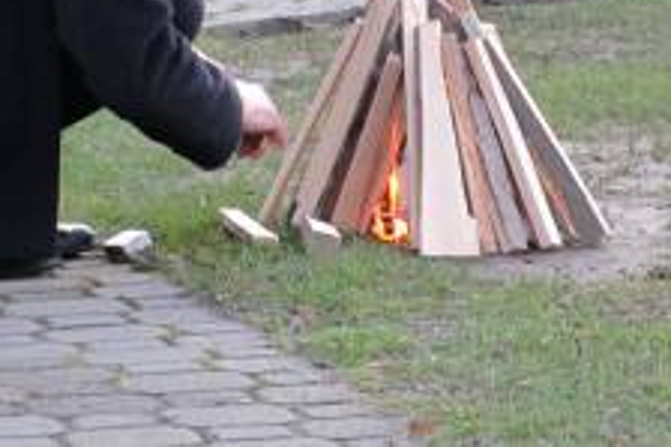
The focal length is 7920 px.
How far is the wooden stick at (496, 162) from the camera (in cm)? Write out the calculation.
Endpoints: (468, 65), (490, 245)
Real size ≈ 27.5 cm
Size in pixels = sqrt((490 - 468)^2 + (245 - 65)^2) = 181 px
Distance from the camera = focal length * real size / size in pixels = 7920 * 27.5 / 181 = 1203.3 cm
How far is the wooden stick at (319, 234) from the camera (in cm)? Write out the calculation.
Endpoints: (298, 234), (342, 234)
Real size ≈ 6.5 cm
Size in pixels = 342 - 298 = 44 px
Distance from the camera = focal length * real size / size in pixels = 7920 * 6.5 / 44 = 1170.0 cm
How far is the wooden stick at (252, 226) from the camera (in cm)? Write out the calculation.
Endpoints: (220, 208), (274, 245)
Real size ≈ 10.0 cm
Size in pixels = sqrt((274 - 220)^2 + (245 - 208)^2) = 65 px
Distance from the camera = focal length * real size / size in pixels = 7920 * 10.0 / 65 = 1218.5 cm
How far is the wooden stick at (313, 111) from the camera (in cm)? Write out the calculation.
Endpoints: (355, 20), (266, 226)
Real size ≈ 34.7 cm
Size in pixels = sqrt((355 - 266)^2 + (226 - 20)^2) = 224 px
Distance from the camera = focal length * real size / size in pixels = 7920 * 34.7 / 224 = 1226.9 cm
